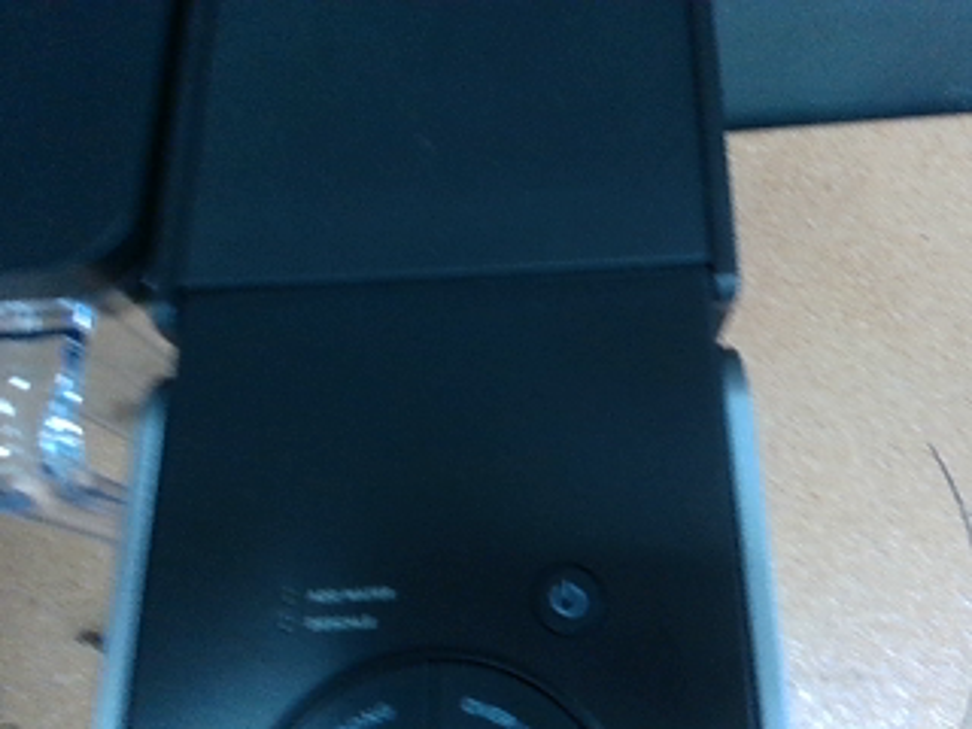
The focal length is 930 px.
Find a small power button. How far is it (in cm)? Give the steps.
Location: (569, 599)
Opposite edges: (553, 569), (582, 626)
Size in the image = √((582 - 553)² + (626 - 569)²) = 64 px
Real size ≈ 1.1 cm
Depth = focal length · real size / size in the image = 930 · 1.1 / 64 = 16.0 cm
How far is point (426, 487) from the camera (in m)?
0.172
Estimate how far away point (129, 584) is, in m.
0.171
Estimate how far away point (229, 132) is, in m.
0.204
